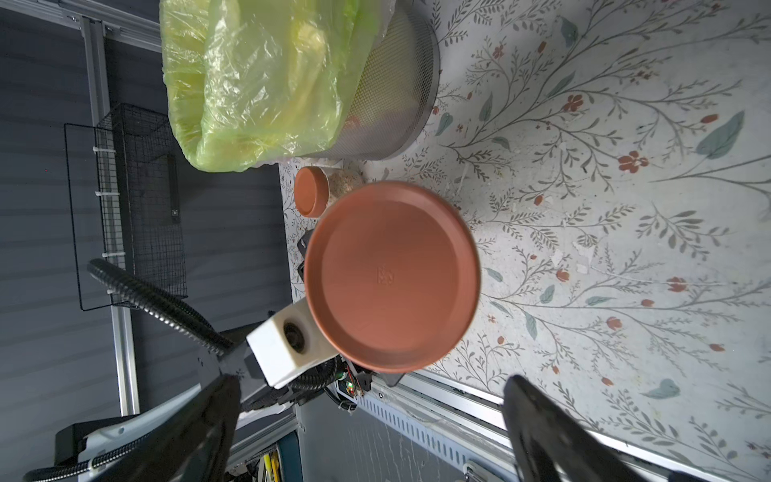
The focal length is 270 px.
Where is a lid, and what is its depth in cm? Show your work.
Location: (392, 262)
Edge pixels: (314, 316), (471, 237)
Size in pixels = √((471 − 314)² + (316 − 237)²) = 176 px
Physical size ≈ 7.9 cm
Distance = focal length × physical size / size in pixels = 270 × 7.9 / 176 = 12.1 cm
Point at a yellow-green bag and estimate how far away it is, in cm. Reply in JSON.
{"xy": [263, 62], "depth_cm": 19.8}
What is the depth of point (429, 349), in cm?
11.7
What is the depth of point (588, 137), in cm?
26.7
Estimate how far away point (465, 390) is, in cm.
39.4
